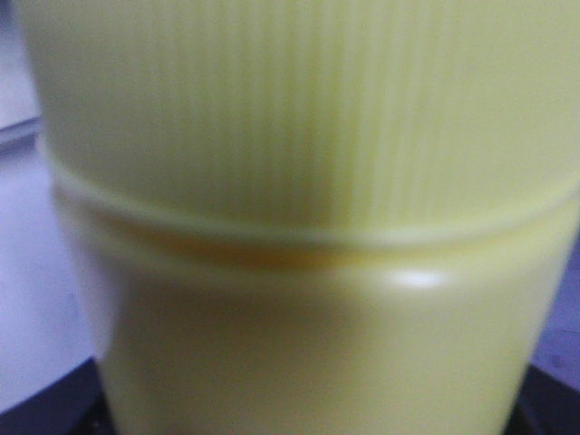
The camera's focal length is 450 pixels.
From where the picture was taken, the point at (463, 267) is about 2.4 inches away.
The distance of the point at (72, 47) from the point at (528, 185) is about 2.8 inches.
distance from the point at (228, 302) to the point at (463, 267) is roughly 1.3 inches
As far as I can tell, the point at (145, 223) is 2.4 inches from the camera.
Going straight from the point at (133, 82) to the point at (145, 223) covers 0.7 inches.
The distance between the lens and the point at (228, 302) is 2.5 inches.
In camera coordinates, the point at (483, 250) has a depth of 2.5 inches.
The photo places the point at (133, 82) at a depth of 2.3 inches.
